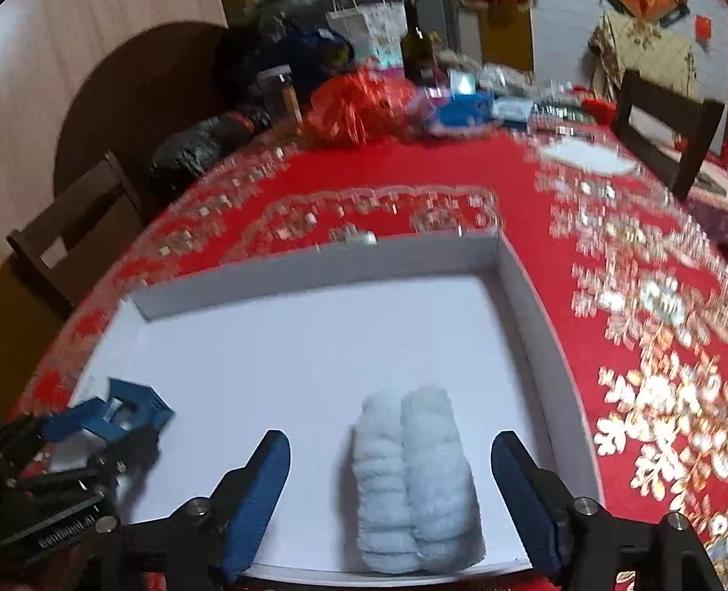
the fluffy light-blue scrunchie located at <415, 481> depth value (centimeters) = 11.4
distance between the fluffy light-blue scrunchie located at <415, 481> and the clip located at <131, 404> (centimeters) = 19.5
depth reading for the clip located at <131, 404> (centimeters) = 18.8
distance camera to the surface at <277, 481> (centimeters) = 9.7
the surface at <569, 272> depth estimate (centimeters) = 24.0
